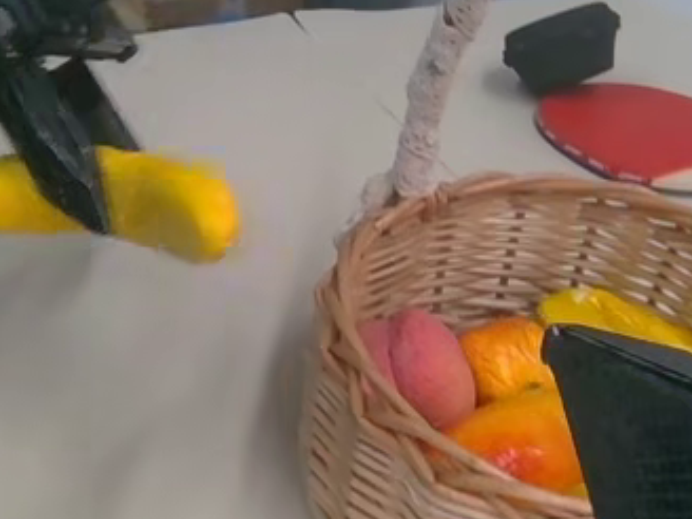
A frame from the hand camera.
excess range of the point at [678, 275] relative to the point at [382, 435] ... 130 millimetres
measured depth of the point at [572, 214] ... 404 millimetres
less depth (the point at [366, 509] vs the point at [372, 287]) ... The point at [366, 509]
